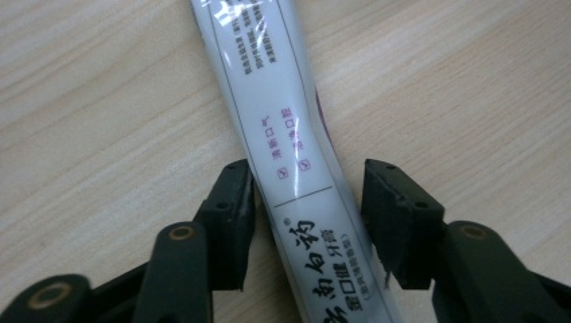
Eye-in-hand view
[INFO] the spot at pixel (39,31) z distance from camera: 11.9 cm
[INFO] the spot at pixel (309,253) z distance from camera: 9.1 cm
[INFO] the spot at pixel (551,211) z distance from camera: 11.5 cm
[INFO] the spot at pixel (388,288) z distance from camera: 8.1 cm
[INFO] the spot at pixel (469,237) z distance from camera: 6.2 cm
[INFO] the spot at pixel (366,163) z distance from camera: 9.2 cm
